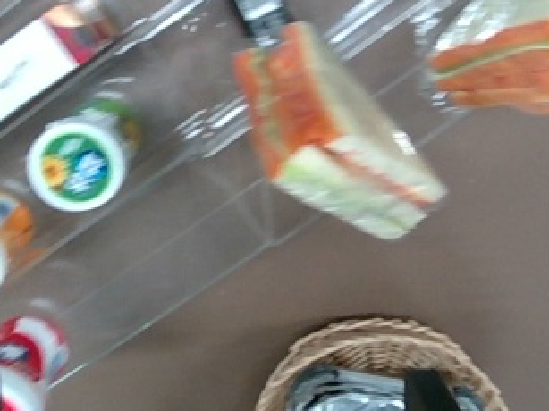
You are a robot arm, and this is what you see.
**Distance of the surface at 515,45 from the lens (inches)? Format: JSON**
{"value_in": 13}

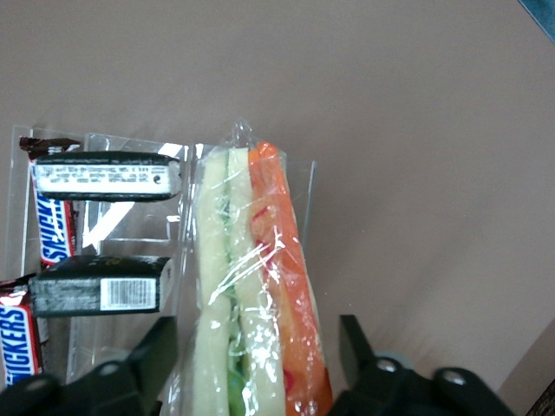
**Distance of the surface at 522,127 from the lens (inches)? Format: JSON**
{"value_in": 16}

